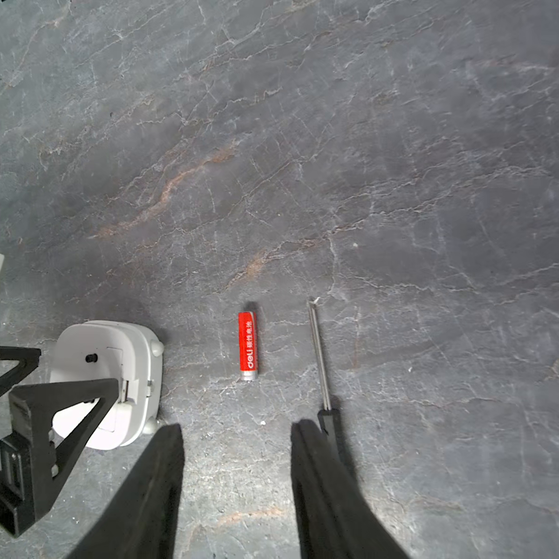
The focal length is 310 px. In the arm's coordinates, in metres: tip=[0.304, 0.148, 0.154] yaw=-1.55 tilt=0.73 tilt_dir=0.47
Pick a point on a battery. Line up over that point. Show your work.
Battery: at (246, 346)
Spot straight below the gripper: (309, 382)
Gap right in the image ~ -0.045 m
Gap up in the image ~ 0.024 m
Image right, in the arm's axes = (cos(yaw), sin(yaw)) = (cos(-1.55), sin(-1.55)) = (0.021, -1.000)
Image up, in the arm's axes = (-sin(yaw), cos(yaw)) = (1.000, 0.021)
Move = gap right * image right + gap up * image up = -0.045 * (0.021, -1.000) + 0.024 * (1.000, 0.021) = (0.023, 0.046) m
Target = tip + move = (0.304, 0.148) + (0.023, 0.046) = (0.327, 0.194) m
Length of the move = sqrt(0.023**2 + 0.046**2) = 0.051 m
Lined up before the move (within 0.02 m)? 0.051 >= 0.02, so no
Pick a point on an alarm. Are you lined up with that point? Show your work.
Alarm: at (105, 357)
Spot straight below the gripper: (309, 382)
Gap right in the image ~ -0.154 m
Gap up in the image ~ 0.013 m
Image right, in the arm's axes = (cos(yaw), sin(yaw)) = (cos(-1.55), sin(-1.55)) = (0.021, -1.000)
Image up, in the arm's axes = (-sin(yaw), cos(yaw)) = (1.000, 0.021)
Move = gap right * image right + gap up * image up = -0.154 * (0.021, -1.000) + 0.013 * (1.000, 0.021) = (0.010, 0.154) m
Target = tip + move = (0.304, 0.148) + (0.010, 0.154) = (0.314, 0.302) m
Length of the move = sqrt(0.010**2 + 0.154**2) = 0.154 m
Lined up (within 0.02 m)? 0.154 >= 0.02, so no
